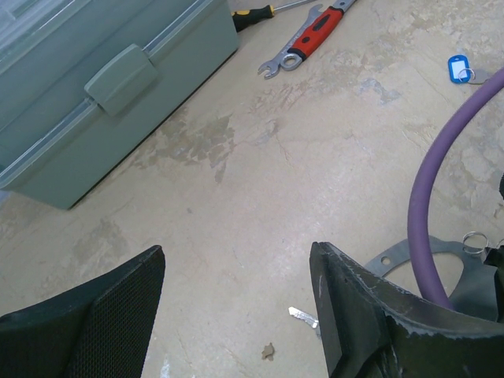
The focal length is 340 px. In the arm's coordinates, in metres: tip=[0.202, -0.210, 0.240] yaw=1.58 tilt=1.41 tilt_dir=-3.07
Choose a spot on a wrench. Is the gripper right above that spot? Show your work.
Wrench: pixel (270, 66)
Spot straight below the gripper: (325, 332)
Offset right in the image: about -0.045 m
Offset up in the image: about 0.389 m
Image right, in the arm's axes = (cos(yaw), sin(yaw)) = (cos(1.58), sin(1.58)) = (-0.009, 1.000)
Image up, in the arm's axes = (-sin(yaw), cos(yaw)) = (-1.000, -0.009)
Move = offset right * image right + offset up * image up = -0.045 * (-0.009, 1.000) + 0.389 * (-1.000, -0.009) = (-0.389, -0.049) m
Goal = tip + move = (0.202, -0.210) + (-0.389, -0.049) = (-0.187, -0.259) m
Distance to move = sqrt((-0.389)^2 + (-0.049)^2) = 0.392 m
Lined up (within 0.02 m)? 0.392 >= 0.02, so no
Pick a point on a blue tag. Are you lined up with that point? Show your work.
Blue tag: pixel (457, 62)
Spot straight below the gripper: (325, 332)
Offset right in the image: about 0.202 m
Offset up in the image: about 0.311 m
Image right, in the arm's axes = (cos(yaw), sin(yaw)) = (cos(1.58), sin(1.58)) = (-0.009, 1.000)
Image up, in the arm's axes = (-sin(yaw), cos(yaw)) = (-1.000, -0.009)
Move = offset right * image right + offset up * image up = 0.202 * (-0.009, 1.000) + 0.311 * (-1.000, -0.009) = (-0.313, 0.199) m
Goal = tip + move = (0.202, -0.210) + (-0.313, 0.199) = (-0.111, -0.011) m
Distance to move = sqrt((-0.313)^2 + 0.199^2) = 0.371 m
Lined up (within 0.02 m)? 0.371 >= 0.02, so no
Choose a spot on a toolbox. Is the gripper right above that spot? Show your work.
Toolbox: pixel (57, 76)
Spot straight below the gripper: (325, 332)
Offset right in the image: about -0.274 m
Offset up in the image: about 0.280 m
Image right, in the arm's axes = (cos(yaw), sin(yaw)) = (cos(1.58), sin(1.58)) = (-0.009, 1.000)
Image up, in the arm's axes = (-sin(yaw), cos(yaw)) = (-1.000, -0.009)
Move = offset right * image right + offset up * image up = -0.274 * (-0.009, 1.000) + 0.280 * (-1.000, -0.009) = (-0.278, -0.277) m
Goal = tip + move = (0.202, -0.210) + (-0.278, -0.277) = (-0.076, -0.487) m
Distance to move = sqrt((-0.278)^2 + (-0.277)^2) = 0.392 m
Lined up (within 0.02 m)? 0.392 >= 0.02, so no
